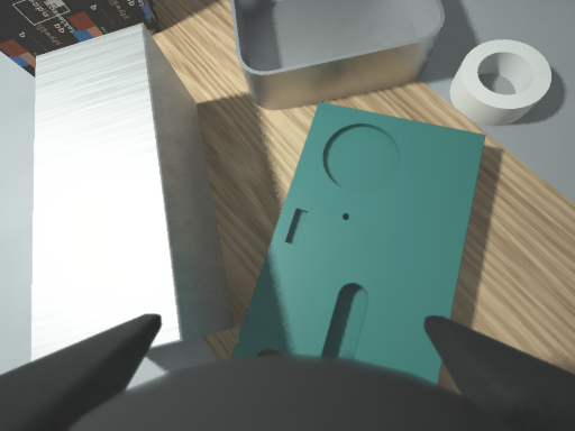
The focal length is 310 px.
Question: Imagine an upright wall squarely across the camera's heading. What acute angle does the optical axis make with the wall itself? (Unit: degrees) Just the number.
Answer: 18

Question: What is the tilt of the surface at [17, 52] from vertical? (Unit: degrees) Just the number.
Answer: 0

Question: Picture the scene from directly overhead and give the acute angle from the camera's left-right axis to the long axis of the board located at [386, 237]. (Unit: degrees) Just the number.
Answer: 72

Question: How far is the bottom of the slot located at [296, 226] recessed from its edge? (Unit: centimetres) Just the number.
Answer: 0.4

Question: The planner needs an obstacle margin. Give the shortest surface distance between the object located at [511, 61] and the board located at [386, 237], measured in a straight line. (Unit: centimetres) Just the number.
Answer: 2.2

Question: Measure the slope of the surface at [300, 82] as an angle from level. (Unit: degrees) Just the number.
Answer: 90

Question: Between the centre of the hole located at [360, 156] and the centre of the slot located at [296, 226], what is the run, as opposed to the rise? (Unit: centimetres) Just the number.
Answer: 5.8

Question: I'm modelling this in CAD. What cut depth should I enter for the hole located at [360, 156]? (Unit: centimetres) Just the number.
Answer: 0.4

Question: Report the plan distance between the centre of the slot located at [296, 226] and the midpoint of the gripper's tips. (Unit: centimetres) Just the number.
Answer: 4.9

